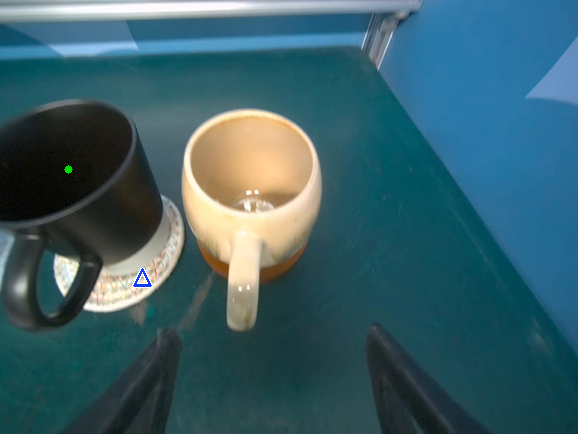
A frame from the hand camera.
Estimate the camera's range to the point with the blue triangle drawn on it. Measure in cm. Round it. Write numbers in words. Twenty centimetres
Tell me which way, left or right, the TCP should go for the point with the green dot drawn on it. Left
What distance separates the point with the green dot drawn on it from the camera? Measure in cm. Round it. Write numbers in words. Eighteen centimetres
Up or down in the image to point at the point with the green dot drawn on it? Up
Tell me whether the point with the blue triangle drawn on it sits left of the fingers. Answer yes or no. Yes
